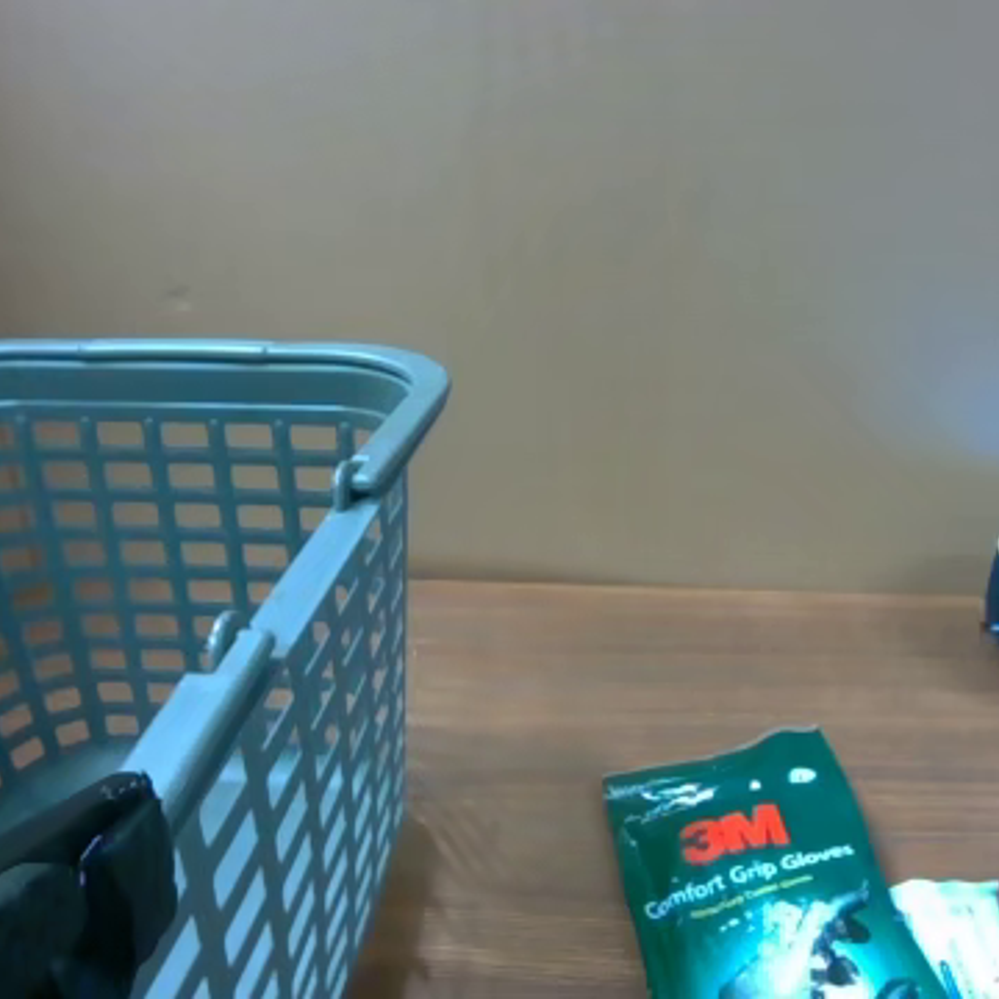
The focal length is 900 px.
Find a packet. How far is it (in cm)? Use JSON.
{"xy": [764, 917], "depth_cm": 43.8}
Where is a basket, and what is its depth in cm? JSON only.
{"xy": [31, 511], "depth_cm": 50.9}
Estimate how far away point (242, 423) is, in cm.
46.4
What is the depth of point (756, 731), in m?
0.613
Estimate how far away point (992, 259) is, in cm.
65.3
